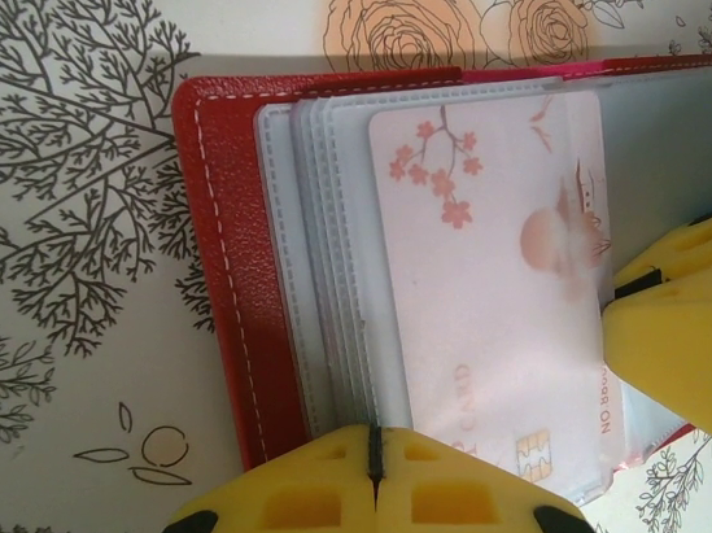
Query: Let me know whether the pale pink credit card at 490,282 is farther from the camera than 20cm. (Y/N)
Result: N.
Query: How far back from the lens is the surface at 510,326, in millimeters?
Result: 99mm.
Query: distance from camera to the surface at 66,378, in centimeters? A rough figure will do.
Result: 8cm.
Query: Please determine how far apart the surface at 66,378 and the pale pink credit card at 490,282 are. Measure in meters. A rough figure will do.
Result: 0.08m.
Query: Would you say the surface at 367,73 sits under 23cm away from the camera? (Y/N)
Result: Y.
